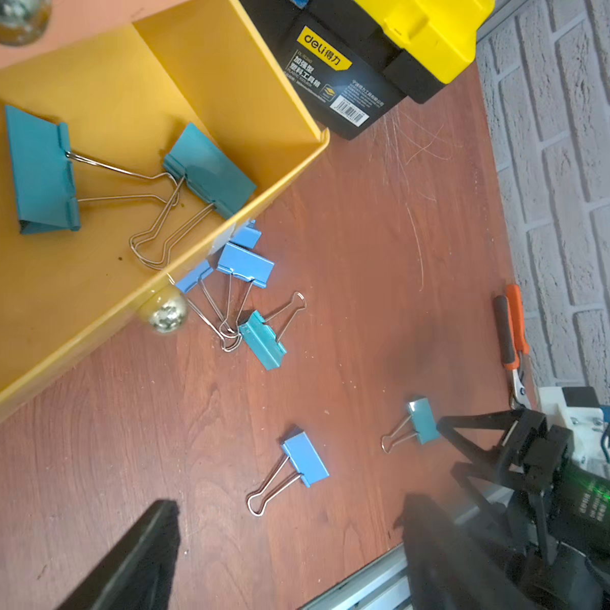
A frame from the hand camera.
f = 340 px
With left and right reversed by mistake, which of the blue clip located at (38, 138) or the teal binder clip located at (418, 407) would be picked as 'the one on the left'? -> the teal binder clip
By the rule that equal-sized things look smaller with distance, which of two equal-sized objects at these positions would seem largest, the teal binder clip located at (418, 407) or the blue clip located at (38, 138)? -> the blue clip
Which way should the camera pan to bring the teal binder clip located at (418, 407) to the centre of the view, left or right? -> right
